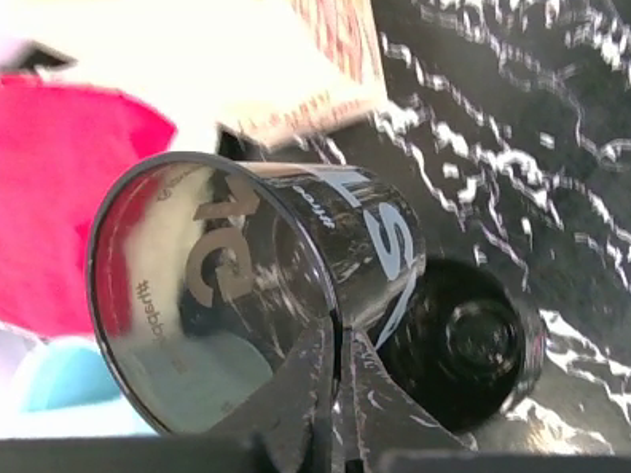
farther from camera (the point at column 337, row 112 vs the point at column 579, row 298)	point at column 337, row 112
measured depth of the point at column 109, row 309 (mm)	195
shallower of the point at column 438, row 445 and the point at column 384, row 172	point at column 438, row 445
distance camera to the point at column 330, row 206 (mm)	177
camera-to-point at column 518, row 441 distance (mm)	398
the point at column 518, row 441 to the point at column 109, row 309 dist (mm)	306
